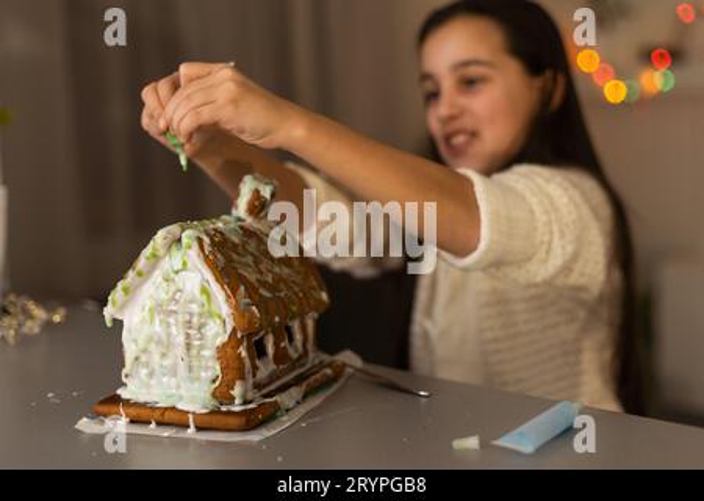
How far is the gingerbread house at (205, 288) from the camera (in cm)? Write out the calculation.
Endpoints: (247, 175), (247, 430)
Real span ≈ 21.5 cm
Span in the image = 430 - 175 = 255 px
Focal length ≈ 910 px
Depth = focal length · real span / span in the image = 910 · 21.5 / 255 = 76.7 cm
